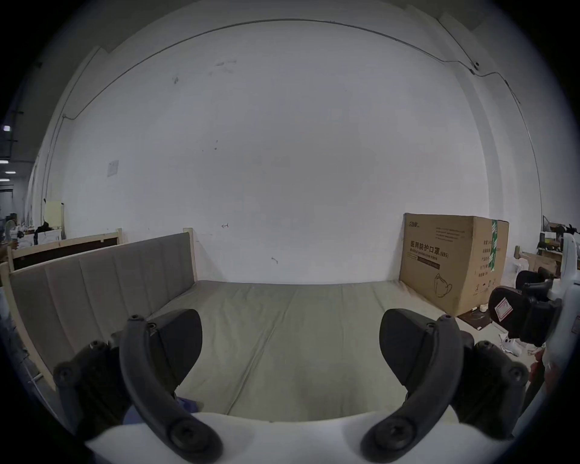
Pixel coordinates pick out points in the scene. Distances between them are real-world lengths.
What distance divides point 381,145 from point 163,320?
4.502 ft

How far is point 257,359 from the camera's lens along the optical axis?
453mm

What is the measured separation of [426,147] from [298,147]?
1066 mm

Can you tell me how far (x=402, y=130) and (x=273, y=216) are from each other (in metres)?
1.207

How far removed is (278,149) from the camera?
1.046 meters

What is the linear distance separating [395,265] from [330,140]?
1018 millimetres

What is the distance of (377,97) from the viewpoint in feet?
3.175

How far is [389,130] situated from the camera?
100.3 centimetres

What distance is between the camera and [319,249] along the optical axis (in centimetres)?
111.3

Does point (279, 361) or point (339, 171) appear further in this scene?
point (339, 171)

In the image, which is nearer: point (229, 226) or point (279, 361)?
point (279, 361)

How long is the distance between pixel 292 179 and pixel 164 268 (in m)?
0.932

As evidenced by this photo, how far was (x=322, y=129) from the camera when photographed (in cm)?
102.4

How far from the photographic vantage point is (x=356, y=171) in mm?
1053

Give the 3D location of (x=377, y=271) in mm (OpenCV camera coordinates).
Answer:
(631, 278, 1124)

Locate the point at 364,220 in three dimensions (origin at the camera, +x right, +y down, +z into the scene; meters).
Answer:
(0.497, -0.084, 1.089)

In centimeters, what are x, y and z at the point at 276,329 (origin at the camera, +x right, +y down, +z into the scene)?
(-5.7, 39.3, 62.8)

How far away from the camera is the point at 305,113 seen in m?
1.012

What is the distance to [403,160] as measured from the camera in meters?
1.029

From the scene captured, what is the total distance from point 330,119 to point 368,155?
1.194ft
